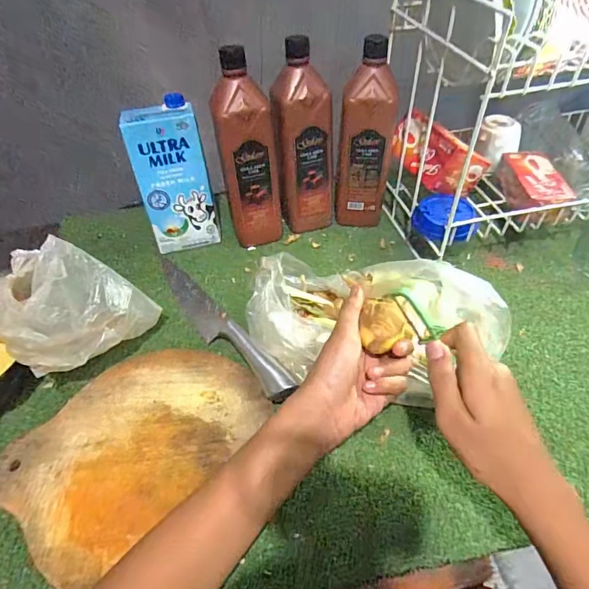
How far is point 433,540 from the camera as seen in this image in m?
0.359

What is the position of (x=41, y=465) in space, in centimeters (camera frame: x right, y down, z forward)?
(-24.3, 16.4, 40.0)

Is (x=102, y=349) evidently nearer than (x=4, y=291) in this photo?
No

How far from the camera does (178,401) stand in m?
0.438

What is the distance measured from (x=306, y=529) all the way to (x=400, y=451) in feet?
0.383

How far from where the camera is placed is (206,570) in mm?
298

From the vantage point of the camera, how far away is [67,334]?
0.414 meters

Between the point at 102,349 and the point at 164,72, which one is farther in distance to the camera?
the point at 164,72

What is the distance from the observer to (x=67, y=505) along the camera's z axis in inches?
14.79

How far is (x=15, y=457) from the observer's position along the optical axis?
1.337 ft

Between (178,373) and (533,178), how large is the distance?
1.764 feet

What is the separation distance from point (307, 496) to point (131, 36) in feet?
3.622

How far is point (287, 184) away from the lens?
596mm

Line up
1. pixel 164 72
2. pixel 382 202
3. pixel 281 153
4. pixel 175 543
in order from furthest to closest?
pixel 164 72, pixel 382 202, pixel 281 153, pixel 175 543

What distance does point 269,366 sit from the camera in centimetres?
44.3

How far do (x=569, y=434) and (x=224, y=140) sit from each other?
50.8 cm

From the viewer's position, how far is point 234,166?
0.542m

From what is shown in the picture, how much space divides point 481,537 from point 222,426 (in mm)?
254

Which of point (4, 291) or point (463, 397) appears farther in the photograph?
point (4, 291)

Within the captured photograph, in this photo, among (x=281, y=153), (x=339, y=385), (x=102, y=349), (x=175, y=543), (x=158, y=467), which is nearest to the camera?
(x=175, y=543)

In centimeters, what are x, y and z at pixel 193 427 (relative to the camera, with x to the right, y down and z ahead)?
(-10.2, 13.5, 41.9)

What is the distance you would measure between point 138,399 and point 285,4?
3.543ft

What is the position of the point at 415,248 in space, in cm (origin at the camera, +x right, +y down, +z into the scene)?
(18.4, -7.0, 63.1)
